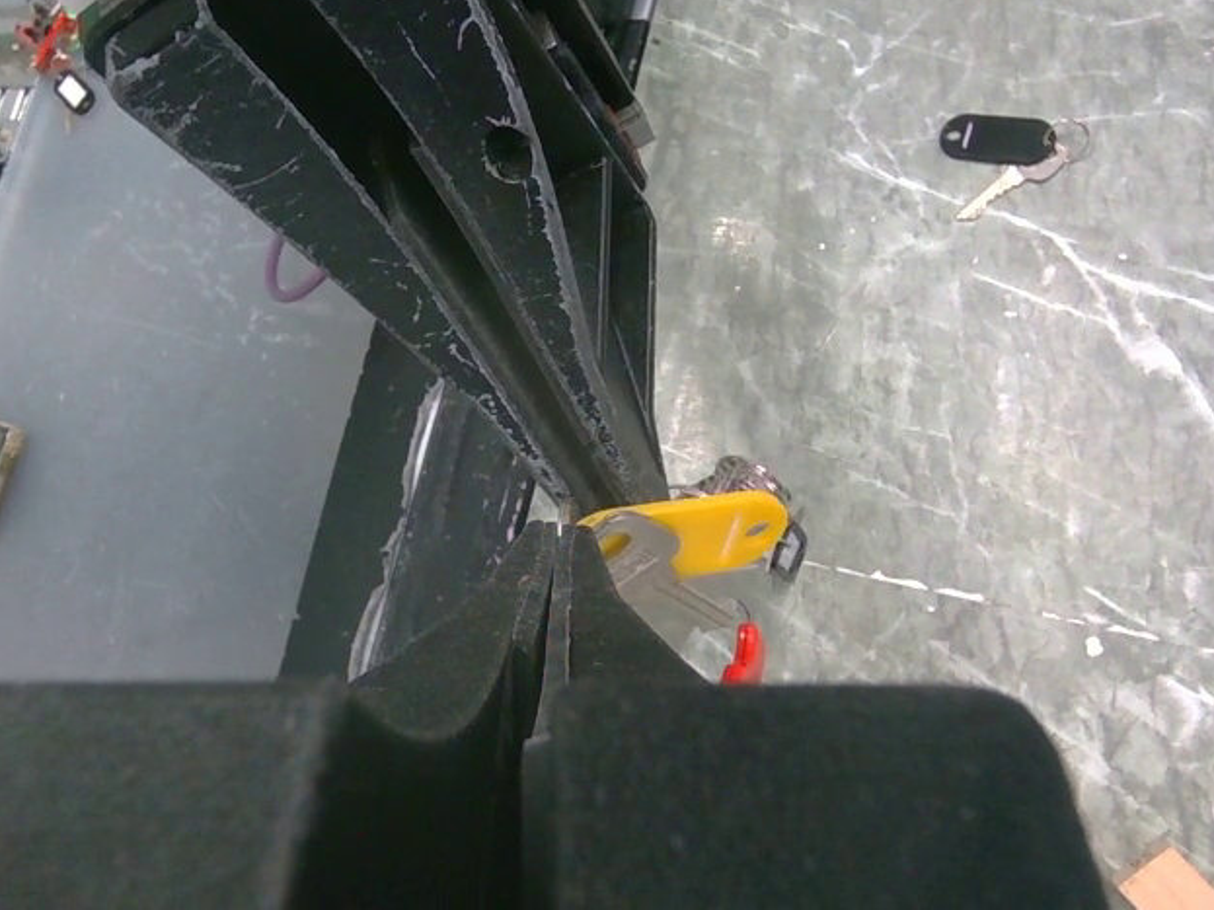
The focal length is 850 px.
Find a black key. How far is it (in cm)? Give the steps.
Location: (985, 139)
Opposite edges: (940, 135), (1052, 144)
Size in the image = √((1052 - 940)² + (144 - 135)²) = 112 px
Real size ≈ 4.9 cm
Distance = focal length × real size / size in the image = 850 × 4.9 / 112 = 37.2 cm
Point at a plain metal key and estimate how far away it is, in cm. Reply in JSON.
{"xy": [1020, 174], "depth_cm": 38.2}
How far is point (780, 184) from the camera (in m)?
0.423
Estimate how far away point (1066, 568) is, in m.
0.342
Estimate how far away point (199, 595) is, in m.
0.490
